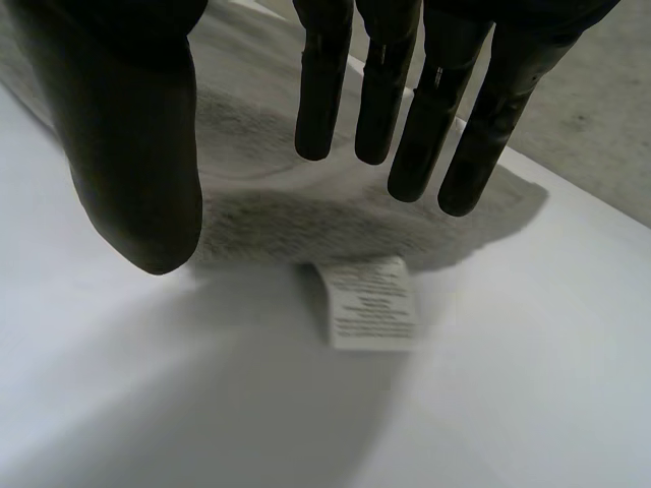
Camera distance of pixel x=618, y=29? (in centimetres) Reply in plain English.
I'd say 49.4cm.
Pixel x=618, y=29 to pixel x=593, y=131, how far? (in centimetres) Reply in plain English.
About 12.3cm apart.
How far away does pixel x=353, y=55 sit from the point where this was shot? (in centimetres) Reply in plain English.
Its depth is about 70.1cm.
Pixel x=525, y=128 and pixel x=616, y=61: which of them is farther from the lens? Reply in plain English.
Pixel x=525, y=128 is the more distant one.
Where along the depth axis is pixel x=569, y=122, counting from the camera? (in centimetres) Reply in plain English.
I'd estimate 55.3cm.
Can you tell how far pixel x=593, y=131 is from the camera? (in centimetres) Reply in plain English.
Maybe 54.0cm.
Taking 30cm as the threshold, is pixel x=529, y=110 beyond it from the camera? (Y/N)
Y
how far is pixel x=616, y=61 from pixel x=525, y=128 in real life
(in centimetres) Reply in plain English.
They're about 12.8cm apart.
